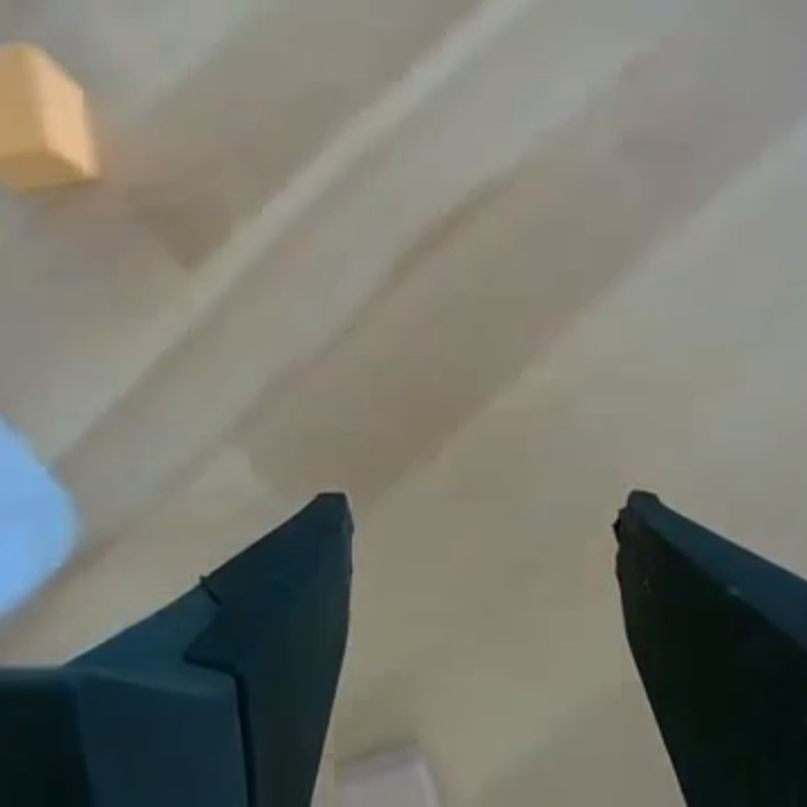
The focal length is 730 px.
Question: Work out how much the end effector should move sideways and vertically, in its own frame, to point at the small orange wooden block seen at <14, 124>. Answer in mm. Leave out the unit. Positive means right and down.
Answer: -121, -62

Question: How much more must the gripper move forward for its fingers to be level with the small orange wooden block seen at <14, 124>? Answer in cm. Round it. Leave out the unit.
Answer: 12

